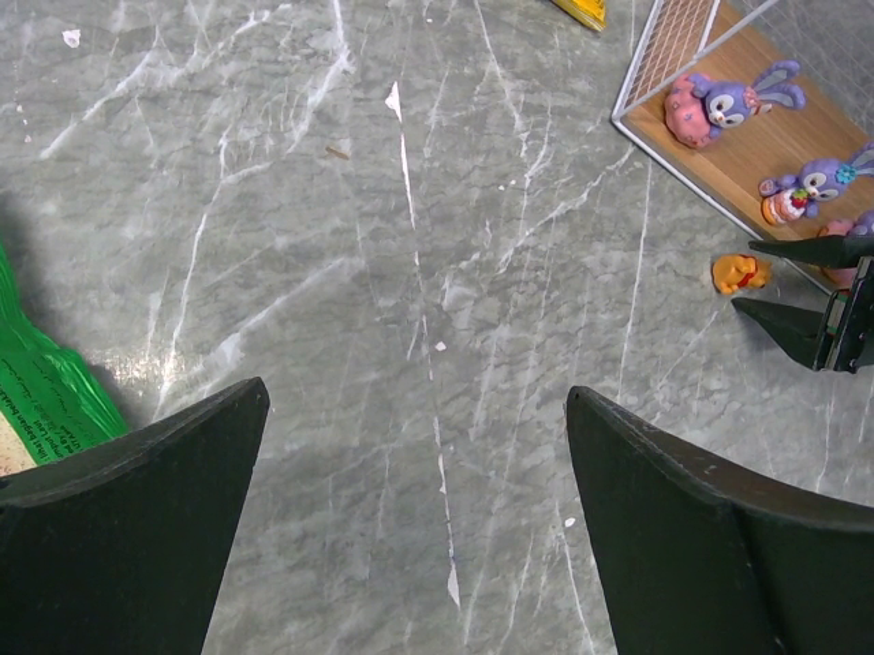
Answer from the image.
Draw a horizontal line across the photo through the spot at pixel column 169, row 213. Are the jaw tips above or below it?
In the photo, the jaw tips are below the spot at pixel column 169, row 213.
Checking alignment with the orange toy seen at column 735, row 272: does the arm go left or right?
Right, as far as I can tell.
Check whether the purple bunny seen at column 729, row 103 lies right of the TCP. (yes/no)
yes
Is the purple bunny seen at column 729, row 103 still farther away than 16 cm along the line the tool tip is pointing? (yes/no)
yes
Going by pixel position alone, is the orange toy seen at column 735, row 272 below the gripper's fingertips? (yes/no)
No.
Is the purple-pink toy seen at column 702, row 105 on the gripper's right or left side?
Hmm, right.
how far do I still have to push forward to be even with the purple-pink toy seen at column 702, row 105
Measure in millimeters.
304 mm more.
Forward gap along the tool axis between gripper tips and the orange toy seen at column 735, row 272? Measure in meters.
Close to 0.223 m.
